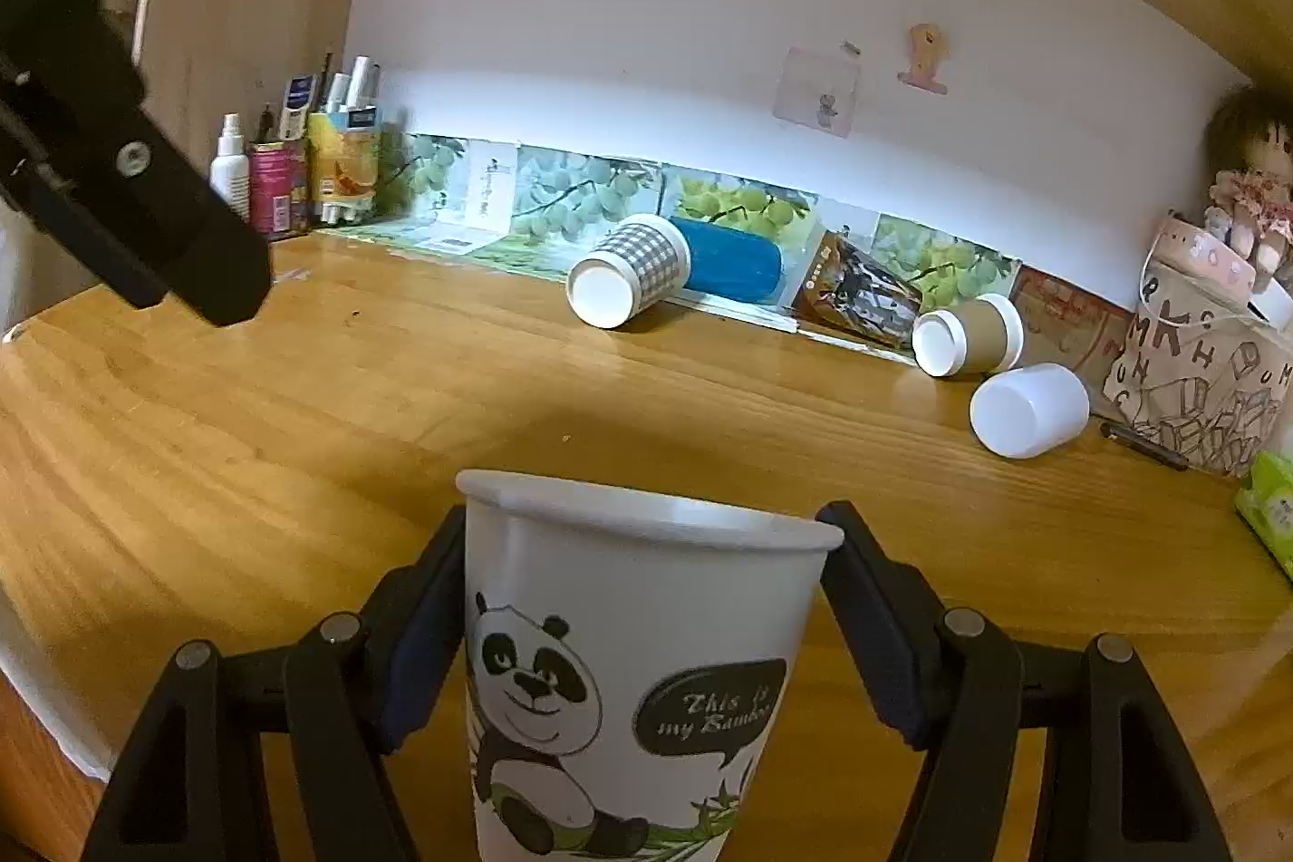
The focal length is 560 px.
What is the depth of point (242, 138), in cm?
40.5
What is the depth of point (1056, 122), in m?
0.402
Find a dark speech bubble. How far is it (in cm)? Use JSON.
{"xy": [709, 709], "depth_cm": 7.0}
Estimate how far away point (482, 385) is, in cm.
29.5
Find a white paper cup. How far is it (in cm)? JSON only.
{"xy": [643, 259], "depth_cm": 38.6}
